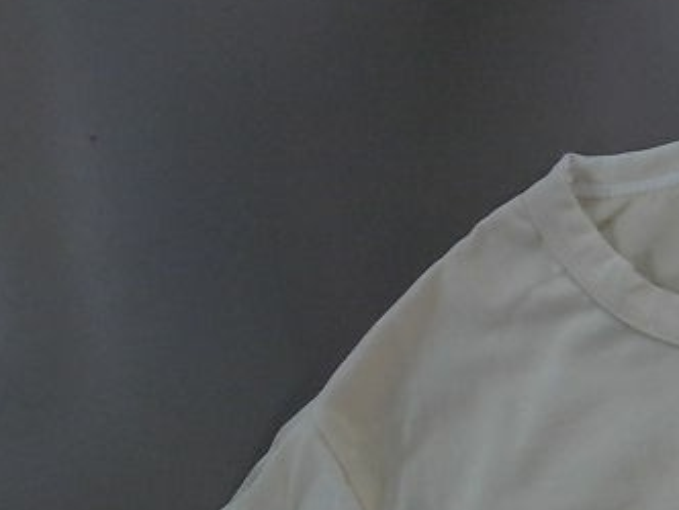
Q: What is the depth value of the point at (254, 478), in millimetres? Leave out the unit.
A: 390
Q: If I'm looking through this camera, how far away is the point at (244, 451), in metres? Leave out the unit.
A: 0.398
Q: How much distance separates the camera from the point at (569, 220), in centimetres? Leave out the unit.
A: 35.2
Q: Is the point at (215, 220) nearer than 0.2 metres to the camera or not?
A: no
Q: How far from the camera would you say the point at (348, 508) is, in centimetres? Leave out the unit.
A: 36.4
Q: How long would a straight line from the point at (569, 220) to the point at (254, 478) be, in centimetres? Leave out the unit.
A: 16.6
